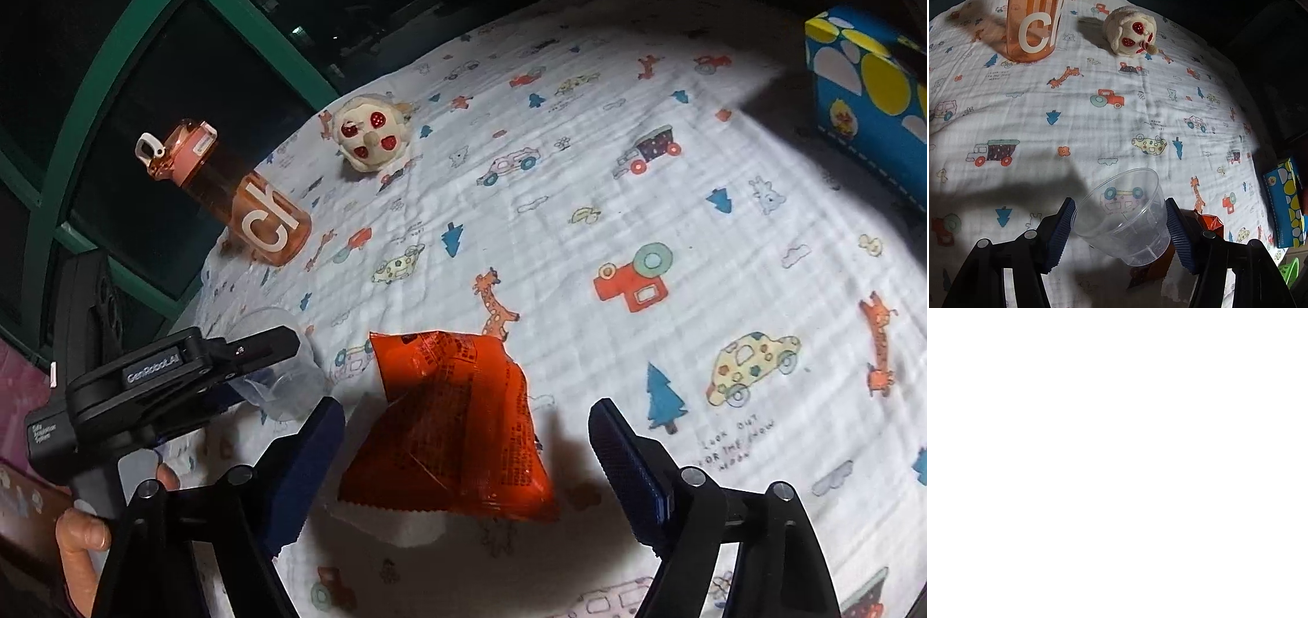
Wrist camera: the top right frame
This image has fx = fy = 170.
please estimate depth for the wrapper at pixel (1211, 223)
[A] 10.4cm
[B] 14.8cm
B
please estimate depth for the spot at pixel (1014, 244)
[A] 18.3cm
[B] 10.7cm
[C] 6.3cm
C
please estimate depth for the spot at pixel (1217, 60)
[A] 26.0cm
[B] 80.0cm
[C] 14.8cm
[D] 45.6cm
D
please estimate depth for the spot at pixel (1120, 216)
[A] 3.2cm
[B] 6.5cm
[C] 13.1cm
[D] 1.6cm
C
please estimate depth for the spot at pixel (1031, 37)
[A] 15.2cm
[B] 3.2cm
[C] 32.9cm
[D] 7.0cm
A
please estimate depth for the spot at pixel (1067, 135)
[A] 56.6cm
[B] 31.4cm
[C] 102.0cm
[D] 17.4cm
D
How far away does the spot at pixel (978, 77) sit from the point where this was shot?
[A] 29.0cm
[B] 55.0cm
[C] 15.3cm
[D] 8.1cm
C
